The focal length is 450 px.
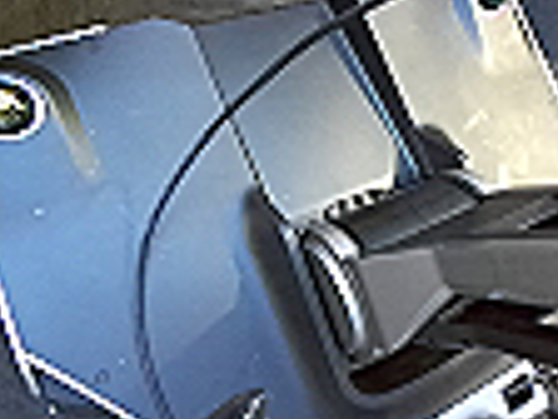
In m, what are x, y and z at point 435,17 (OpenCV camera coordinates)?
(0.190, -0.232, 0.533)

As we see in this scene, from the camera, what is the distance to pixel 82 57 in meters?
0.43

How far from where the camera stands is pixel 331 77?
1.703 feet

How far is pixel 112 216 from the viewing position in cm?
39.2

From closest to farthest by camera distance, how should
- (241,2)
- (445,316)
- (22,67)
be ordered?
(445,316) < (22,67) < (241,2)

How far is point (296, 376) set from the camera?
1.318 ft

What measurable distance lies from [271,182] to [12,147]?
0.731ft

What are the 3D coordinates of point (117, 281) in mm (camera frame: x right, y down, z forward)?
(-135, 61, 389)

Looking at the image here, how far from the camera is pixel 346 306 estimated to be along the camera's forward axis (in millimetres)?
350

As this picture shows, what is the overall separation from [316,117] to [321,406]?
0.982 feet

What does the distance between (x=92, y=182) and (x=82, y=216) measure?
0.099 feet

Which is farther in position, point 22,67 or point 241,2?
point 241,2

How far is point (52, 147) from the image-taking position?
389 millimetres

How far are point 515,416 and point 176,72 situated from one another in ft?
1.63

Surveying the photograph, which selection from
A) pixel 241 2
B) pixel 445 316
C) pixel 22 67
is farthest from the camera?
pixel 241 2

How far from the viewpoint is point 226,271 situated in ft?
1.35

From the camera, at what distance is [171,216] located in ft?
1.33

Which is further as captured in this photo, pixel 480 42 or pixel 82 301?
pixel 480 42

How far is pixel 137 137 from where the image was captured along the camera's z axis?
41.5 cm

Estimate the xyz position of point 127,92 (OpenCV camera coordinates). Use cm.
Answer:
(-13.7, -10.6, 42.6)

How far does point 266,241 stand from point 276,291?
47 mm

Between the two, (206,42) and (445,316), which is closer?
(445,316)

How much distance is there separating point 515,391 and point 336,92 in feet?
1.27
